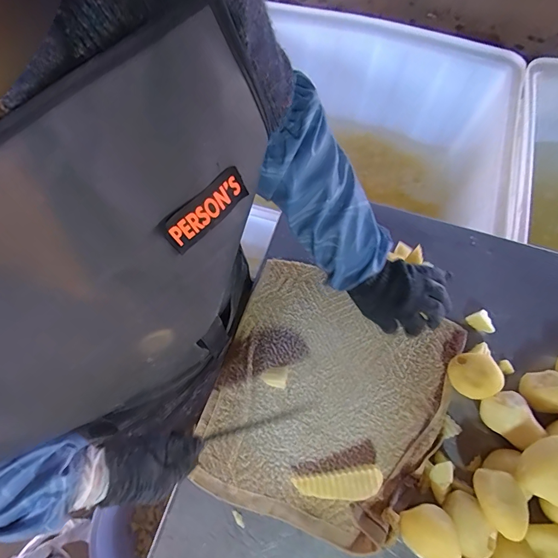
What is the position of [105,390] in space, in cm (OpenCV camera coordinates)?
(-12.4, 7.9, 26.8)

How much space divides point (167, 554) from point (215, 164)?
1.587ft

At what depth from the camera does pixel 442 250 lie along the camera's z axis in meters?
0.62

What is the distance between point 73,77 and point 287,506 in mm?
498

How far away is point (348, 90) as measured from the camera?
143.2 centimetres

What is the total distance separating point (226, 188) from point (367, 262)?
26.7cm

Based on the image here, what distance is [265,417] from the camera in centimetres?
51.9

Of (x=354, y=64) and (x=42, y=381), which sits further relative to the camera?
(x=354, y=64)

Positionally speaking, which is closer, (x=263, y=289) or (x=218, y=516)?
(x=218, y=516)

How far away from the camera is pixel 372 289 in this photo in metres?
0.48

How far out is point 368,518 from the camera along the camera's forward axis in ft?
1.52

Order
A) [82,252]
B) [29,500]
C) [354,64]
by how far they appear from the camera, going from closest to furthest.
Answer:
[82,252]
[29,500]
[354,64]

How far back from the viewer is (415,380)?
53.0 centimetres

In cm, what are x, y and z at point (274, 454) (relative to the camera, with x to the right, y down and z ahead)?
(-0.6, 23.3, 50.1)

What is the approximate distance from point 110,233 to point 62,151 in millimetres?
48

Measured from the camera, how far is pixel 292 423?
514 mm

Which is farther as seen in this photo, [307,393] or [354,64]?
[354,64]

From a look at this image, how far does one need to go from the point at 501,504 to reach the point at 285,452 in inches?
10.05

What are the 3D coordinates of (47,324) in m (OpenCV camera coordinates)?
(-0.133, 0.026, 0.217)

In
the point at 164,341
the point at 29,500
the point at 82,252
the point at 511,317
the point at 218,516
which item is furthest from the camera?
the point at 511,317

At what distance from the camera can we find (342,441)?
504 millimetres

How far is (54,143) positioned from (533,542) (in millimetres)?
615

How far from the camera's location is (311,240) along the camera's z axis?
1.549ft
